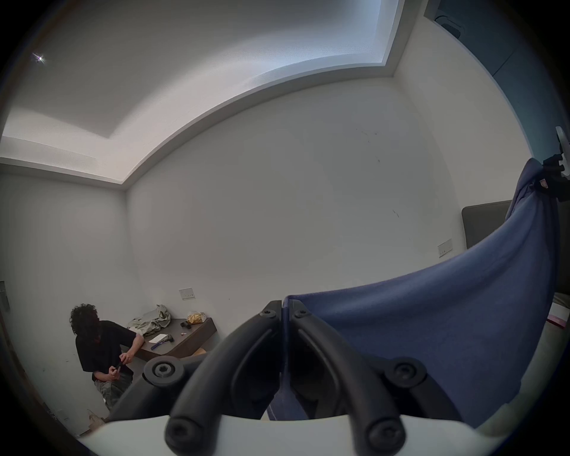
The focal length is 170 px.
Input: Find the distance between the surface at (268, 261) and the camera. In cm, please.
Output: 114.7 cm
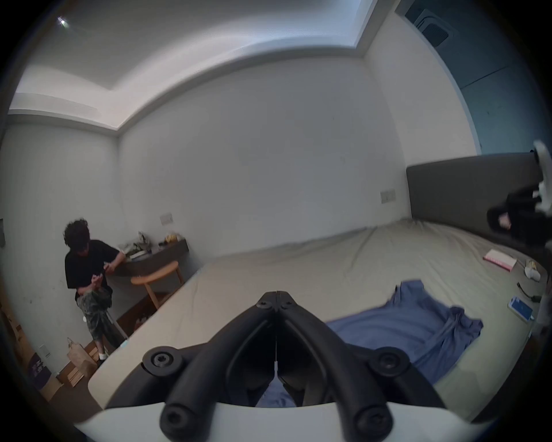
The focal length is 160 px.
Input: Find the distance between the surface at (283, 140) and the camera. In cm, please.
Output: 126.8 cm
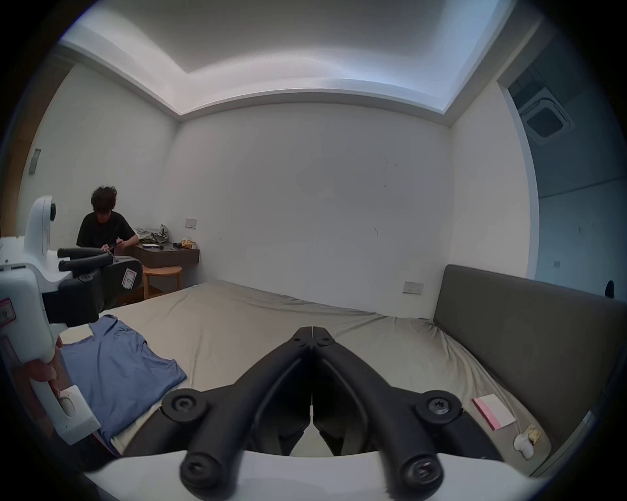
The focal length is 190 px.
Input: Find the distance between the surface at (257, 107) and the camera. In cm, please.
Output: 152.7 cm
